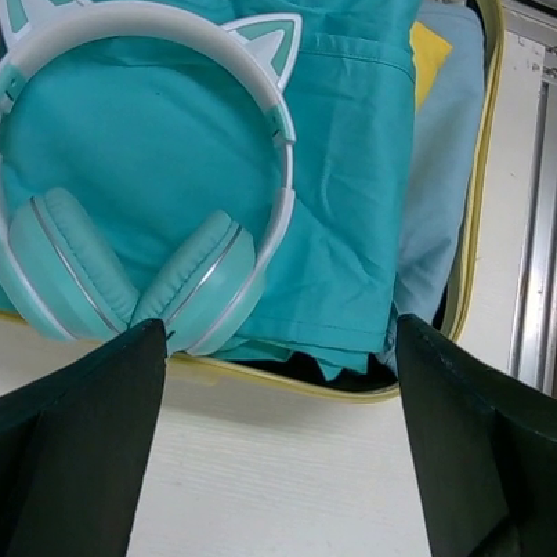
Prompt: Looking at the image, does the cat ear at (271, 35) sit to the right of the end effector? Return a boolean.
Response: False

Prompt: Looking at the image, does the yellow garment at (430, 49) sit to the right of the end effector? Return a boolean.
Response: True

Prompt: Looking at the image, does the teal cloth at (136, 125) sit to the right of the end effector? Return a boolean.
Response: False

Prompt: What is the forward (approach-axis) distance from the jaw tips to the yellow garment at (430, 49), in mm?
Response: 263mm

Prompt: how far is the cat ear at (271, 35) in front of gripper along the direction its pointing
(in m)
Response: 0.225m

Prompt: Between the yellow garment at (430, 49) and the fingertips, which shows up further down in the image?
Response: The fingertips

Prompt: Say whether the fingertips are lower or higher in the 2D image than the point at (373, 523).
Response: Higher

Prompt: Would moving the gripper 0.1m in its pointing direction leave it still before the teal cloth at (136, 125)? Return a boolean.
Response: True

